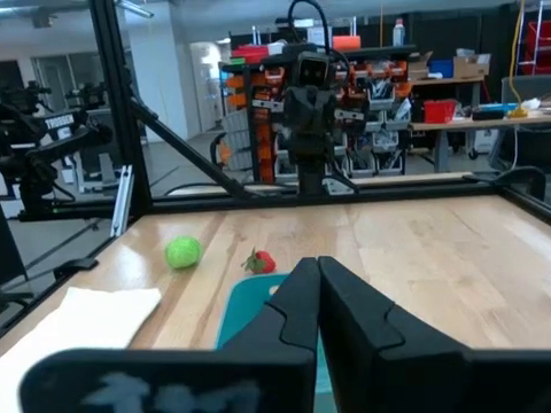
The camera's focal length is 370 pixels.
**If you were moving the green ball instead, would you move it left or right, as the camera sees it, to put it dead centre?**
right

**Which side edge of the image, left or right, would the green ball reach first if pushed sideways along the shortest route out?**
left

